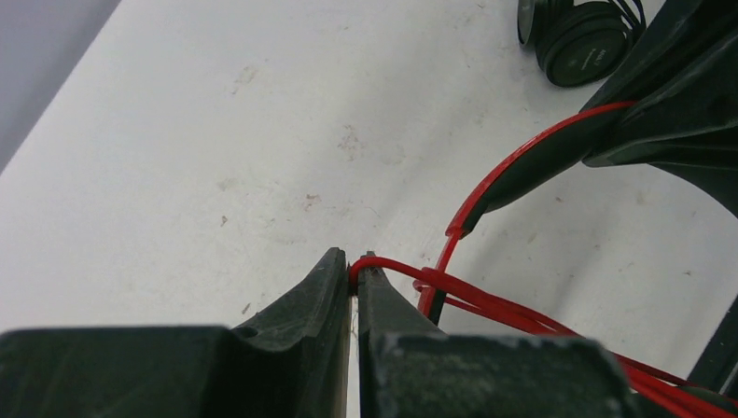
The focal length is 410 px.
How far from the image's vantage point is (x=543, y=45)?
0.344 m

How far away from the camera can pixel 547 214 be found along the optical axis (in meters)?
0.360

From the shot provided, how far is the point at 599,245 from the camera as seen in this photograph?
349 mm

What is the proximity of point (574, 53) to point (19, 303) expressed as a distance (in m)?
0.615

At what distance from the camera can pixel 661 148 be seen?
0.159m

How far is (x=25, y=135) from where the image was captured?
48.4 centimetres

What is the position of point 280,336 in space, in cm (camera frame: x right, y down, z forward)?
(-1.6, 2.3, 7.2)

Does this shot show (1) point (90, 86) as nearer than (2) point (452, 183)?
No

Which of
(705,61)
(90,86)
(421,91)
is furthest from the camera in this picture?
(90,86)

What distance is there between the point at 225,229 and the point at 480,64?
30.4cm

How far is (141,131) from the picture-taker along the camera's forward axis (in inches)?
17.73

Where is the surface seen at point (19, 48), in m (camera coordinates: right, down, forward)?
(-0.380, -0.175, 0.434)

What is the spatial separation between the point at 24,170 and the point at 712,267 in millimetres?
711

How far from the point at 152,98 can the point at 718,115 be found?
495mm

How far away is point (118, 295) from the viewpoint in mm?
423

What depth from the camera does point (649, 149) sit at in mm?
161

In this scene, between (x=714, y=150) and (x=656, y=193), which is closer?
(x=714, y=150)

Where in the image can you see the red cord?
(497, 308)
